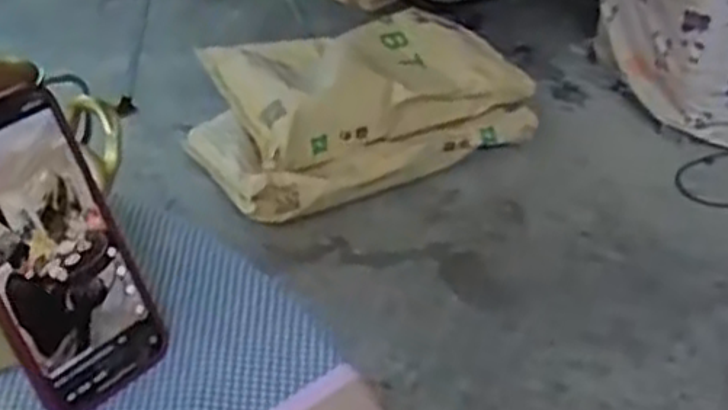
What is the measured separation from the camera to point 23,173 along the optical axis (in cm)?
47.3

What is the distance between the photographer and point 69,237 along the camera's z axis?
0.48 meters

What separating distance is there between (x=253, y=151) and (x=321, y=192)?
0.19 m

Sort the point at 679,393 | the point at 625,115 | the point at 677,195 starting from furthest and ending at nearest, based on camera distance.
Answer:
the point at 625,115 → the point at 677,195 → the point at 679,393

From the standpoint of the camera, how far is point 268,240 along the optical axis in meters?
2.15

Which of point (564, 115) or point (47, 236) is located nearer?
point (47, 236)

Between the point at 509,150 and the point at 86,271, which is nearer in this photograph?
the point at 86,271

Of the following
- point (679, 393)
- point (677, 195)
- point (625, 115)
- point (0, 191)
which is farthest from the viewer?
point (625, 115)

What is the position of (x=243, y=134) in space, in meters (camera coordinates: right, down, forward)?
(-0.283, -0.165, 2.227)

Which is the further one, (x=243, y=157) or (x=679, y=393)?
(x=243, y=157)

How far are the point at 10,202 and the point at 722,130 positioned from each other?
7.104ft

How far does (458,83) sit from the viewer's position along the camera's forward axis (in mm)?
2394

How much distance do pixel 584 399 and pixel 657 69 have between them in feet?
3.73

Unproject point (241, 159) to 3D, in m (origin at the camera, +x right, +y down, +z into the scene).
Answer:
(-0.285, -0.107, 2.211)

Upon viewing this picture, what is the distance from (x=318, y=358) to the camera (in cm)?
51.9

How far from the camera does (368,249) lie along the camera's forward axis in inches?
82.39

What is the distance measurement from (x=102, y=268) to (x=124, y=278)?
0.044 feet

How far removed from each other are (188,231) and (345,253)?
1.49 metres

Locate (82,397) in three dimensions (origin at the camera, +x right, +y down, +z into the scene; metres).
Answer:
(-0.145, 0.099, 0.484)

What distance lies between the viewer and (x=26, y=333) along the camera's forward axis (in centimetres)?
46.5

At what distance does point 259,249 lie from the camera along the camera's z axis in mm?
2150

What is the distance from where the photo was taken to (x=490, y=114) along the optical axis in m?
2.38

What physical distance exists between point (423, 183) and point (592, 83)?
715 mm
